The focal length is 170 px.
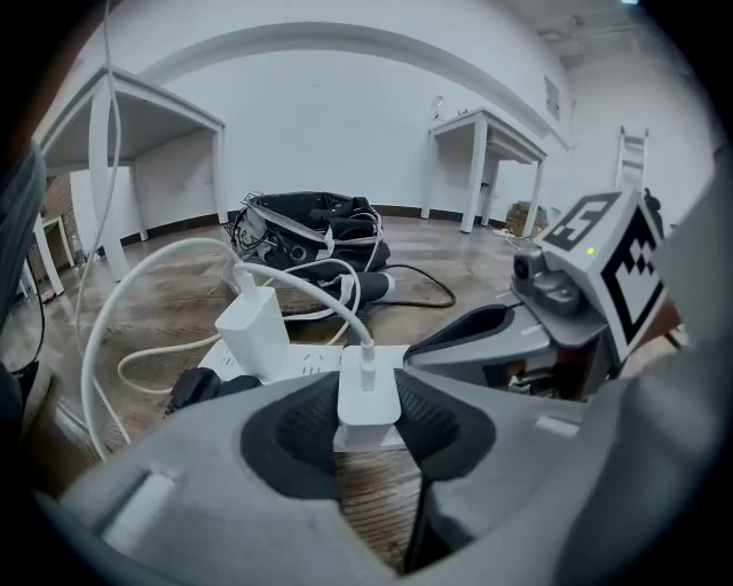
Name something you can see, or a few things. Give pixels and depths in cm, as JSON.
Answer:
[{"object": "white charger", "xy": [368, 385], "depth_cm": 8.4}, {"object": "power strip", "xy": [306, 362], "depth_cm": 14.9}]

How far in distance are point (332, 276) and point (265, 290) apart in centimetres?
18.2

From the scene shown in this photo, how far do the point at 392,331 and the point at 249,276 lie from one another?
18.0cm

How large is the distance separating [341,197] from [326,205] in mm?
78

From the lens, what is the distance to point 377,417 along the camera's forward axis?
0.240 ft

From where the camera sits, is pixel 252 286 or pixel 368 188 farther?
pixel 368 188

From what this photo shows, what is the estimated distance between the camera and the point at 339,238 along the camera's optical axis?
1.039 ft

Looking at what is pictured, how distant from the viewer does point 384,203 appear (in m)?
1.322

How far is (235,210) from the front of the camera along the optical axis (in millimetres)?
1077

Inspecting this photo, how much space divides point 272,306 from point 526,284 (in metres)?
0.200

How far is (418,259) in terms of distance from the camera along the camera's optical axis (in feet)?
1.607

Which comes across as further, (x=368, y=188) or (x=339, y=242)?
(x=368, y=188)

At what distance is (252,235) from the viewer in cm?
41.0

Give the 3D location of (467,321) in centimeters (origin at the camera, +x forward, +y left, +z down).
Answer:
(13.6, -8.8, 2.8)

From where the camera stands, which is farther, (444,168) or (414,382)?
(444,168)

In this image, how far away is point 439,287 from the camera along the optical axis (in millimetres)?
344

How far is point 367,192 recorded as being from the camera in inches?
49.35

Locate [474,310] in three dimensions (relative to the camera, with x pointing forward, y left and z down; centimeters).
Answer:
(13.6, -9.4, 1.9)
